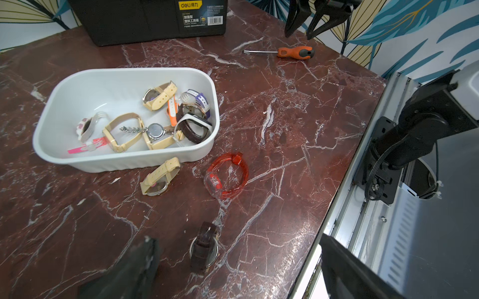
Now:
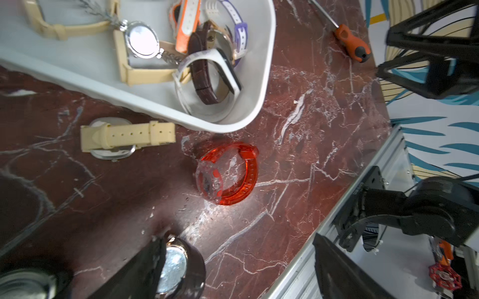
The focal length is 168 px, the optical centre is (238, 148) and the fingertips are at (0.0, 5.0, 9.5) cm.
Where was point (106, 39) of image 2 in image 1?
[142, 141]
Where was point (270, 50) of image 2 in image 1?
[215, 96]
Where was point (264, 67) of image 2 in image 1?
[215, 106]
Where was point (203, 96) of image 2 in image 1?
[192, 139]
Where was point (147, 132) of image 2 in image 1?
[164, 166]
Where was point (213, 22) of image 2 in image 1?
[185, 103]
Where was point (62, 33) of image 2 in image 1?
[124, 147]
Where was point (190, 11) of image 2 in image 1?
[171, 106]
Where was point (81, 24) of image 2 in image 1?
[130, 139]
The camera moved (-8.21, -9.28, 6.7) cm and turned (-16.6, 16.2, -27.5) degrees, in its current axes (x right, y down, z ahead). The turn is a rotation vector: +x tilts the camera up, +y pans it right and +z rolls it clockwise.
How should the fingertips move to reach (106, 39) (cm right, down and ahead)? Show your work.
In image 1: (142, 141)
Lens distortion: small, but non-square pixels can throw off triangulation
Estimated depth ≈ 14.9 cm
Right of the camera ≈ -11.8 cm
Down from the camera ≈ -9.2 cm
Offset = (right, down, depth) - fingertips = (-11.8, -9.2, 14.9) - (0.0, 5.0, 9.5) = (-11.8, -14.2, 5.4) cm
Between the fingers? no
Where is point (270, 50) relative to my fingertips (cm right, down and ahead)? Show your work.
In image 1: (215, 96)
Lens distortion: small
Corrected for the turn = (215, 96) rotated by (16.6, -16.2, 27.5) degrees = (204, 12)
Parallax in x = 204 - 270 = -66 px
Pixels from centre = 204 - 238 = -34 px
Depth = (focal length * move right - pixels from centre * move ahead) / parallax = (168 * (-8.21) - (-34) * 6.7) / (-66) = (-1379.28 - (-227.8)) / (-66) = -1151.48 / (-66) = 17.4 cm
Right of the camera ≈ 3.3 cm
Down from the camera ≈ -9.6 cm
Offset = (right, down, depth) - fingertips = (3.3, -9.6, 17.4) - (0.0, 5.0, 9.5) = (3.3, -14.6, 7.9) cm
Between the fingers? no
